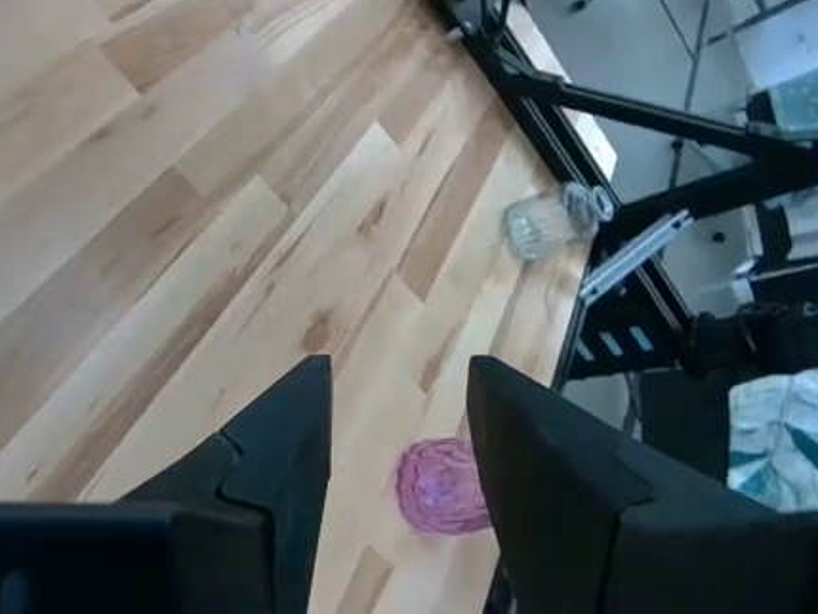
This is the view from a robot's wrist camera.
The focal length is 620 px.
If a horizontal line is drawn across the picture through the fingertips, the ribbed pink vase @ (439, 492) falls below it.
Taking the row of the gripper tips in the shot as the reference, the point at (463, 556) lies below it.
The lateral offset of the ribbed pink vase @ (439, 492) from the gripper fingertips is 0.05 metres right.
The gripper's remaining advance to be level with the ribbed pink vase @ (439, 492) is 0.27 metres.
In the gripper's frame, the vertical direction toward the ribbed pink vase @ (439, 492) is down.
